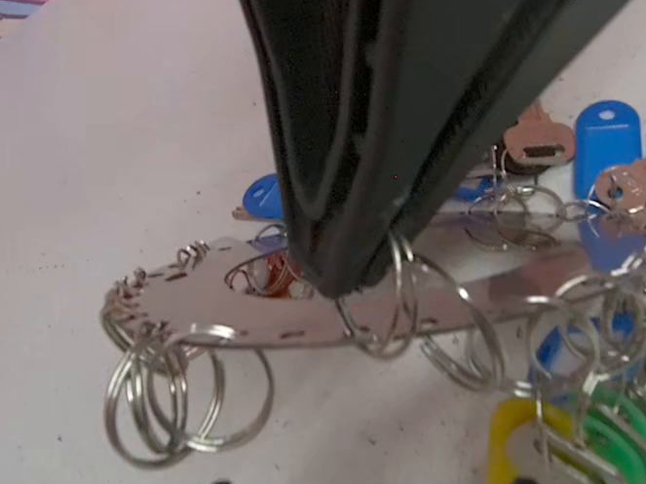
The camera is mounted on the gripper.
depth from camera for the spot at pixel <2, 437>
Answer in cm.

~27.1 centimeters

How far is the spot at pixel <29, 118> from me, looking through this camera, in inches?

~16.6 inches

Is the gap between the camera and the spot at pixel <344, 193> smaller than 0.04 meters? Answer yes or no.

no

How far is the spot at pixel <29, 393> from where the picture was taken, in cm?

~27.8 centimeters

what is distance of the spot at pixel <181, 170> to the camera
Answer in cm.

~32.2 centimeters

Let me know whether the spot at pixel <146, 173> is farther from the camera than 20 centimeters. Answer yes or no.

yes

